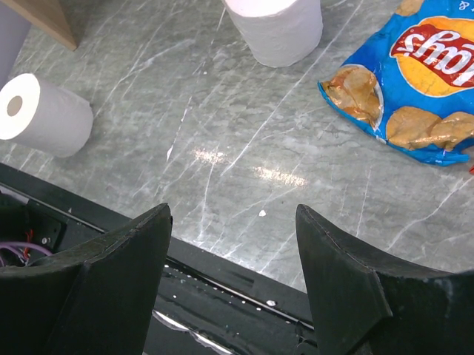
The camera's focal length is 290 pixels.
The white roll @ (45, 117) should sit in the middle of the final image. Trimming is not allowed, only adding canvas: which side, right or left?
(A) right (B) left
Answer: B
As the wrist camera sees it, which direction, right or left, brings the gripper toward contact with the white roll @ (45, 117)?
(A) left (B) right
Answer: A
